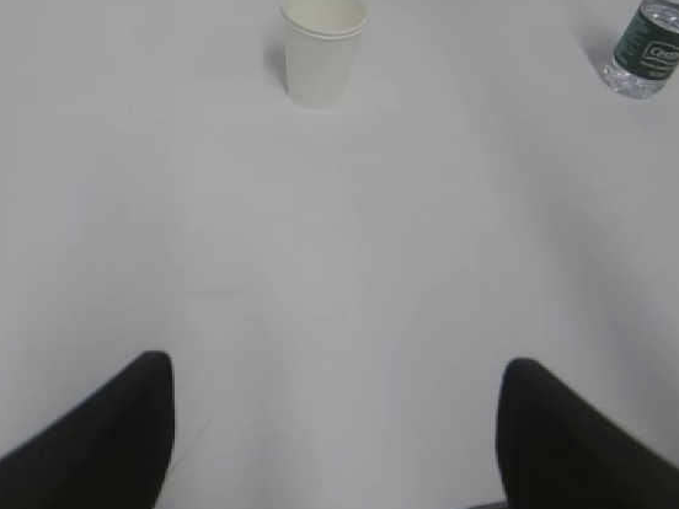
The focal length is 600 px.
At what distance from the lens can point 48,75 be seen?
0.51m

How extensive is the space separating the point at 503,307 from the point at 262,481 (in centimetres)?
19.8

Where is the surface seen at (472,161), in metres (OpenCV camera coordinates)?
(0.113, -0.079, 0.510)

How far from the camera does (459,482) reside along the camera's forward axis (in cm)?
34.8

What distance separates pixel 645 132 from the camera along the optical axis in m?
0.56

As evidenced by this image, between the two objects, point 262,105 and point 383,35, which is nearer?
point 262,105

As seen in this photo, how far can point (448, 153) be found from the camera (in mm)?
513

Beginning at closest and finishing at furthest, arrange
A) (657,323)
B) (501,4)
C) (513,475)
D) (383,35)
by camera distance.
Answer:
(513,475)
(657,323)
(383,35)
(501,4)

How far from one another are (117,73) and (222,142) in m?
0.13

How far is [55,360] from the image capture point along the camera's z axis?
0.36 meters

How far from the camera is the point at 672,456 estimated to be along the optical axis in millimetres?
373

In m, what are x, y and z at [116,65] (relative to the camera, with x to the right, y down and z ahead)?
(-0.199, -0.168, 0.531)

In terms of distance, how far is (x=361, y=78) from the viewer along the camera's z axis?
56.3 cm

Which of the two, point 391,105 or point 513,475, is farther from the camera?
point 391,105

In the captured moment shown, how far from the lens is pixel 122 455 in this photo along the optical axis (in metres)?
0.10

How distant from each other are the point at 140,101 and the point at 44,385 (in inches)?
10.11

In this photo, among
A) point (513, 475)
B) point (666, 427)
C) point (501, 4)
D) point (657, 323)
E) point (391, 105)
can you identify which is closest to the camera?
point (513, 475)

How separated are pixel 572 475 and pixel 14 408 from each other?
1.092ft

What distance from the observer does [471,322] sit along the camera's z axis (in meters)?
0.41

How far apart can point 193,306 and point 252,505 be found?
0.13 metres

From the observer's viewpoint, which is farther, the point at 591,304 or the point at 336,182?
the point at 336,182

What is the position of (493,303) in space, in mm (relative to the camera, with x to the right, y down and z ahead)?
(107, 33, 424)

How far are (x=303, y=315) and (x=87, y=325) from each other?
0.439 feet
